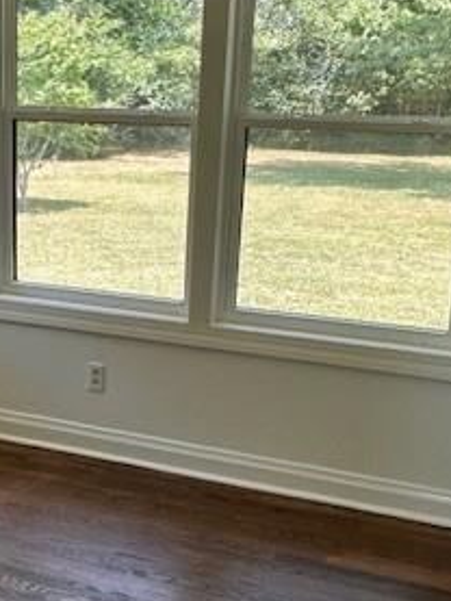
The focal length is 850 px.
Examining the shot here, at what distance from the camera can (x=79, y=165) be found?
10.9 feet

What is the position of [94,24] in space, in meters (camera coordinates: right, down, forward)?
(-0.50, -1.04, 3.21)

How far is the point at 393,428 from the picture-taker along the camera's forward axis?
3.08 meters

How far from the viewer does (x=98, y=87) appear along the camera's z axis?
324 cm

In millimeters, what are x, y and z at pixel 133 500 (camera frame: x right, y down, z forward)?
(-341, 735, 3079)

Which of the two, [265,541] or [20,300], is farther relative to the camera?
[20,300]

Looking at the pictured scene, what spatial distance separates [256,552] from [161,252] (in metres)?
1.19

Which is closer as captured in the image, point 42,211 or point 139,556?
point 139,556

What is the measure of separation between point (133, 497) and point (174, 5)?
1798 mm

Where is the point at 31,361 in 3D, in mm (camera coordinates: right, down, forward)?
(-809, 254, 3458)

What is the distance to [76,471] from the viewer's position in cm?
328

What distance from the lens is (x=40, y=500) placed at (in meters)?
3.01

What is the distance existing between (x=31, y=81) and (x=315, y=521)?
1991 mm

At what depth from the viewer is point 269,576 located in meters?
2.63

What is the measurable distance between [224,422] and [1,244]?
1171 mm

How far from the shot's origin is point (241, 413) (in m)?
3.24

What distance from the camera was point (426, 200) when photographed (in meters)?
3.00

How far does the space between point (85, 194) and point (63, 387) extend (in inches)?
31.2

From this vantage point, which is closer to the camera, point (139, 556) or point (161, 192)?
point (139, 556)

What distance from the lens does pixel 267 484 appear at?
3.24m

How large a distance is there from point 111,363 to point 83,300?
281 mm
